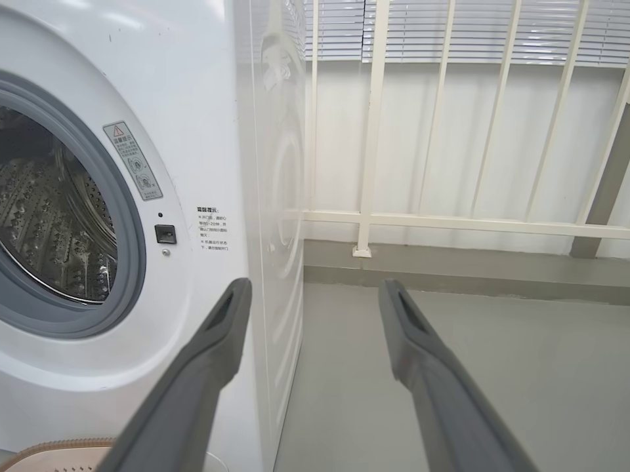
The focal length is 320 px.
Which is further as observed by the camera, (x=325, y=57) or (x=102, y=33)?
(x=325, y=57)

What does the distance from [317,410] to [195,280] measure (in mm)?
515

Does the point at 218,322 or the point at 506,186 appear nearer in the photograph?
the point at 218,322

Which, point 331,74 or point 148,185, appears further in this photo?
point 331,74

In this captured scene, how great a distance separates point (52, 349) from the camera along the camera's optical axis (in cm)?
46.3

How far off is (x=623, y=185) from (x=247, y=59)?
1.596 metres

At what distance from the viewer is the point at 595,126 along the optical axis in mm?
1233

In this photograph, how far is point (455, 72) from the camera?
1250mm

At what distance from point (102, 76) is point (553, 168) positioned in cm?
150.4

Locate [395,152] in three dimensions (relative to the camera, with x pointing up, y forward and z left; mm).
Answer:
(333, 1353, -328)

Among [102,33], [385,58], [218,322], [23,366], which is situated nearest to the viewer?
[218,322]

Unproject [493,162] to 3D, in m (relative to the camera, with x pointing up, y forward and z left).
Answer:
(0.287, 1.314, -0.703)

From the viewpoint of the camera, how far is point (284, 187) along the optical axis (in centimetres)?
53.3

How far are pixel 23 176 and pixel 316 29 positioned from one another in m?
1.031

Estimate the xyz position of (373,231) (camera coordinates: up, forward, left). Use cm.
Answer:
(1.4, 152.3, -27.4)

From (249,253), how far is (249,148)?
0.110 metres

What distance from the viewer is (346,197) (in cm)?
140.4

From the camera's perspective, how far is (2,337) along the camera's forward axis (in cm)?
47.1

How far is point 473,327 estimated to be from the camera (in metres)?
1.053

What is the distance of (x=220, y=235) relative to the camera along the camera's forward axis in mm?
345

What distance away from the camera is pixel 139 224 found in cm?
37.5

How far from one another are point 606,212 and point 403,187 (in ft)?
2.621

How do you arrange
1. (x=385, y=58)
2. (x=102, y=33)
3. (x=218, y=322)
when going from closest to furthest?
1. (x=218, y=322)
2. (x=102, y=33)
3. (x=385, y=58)
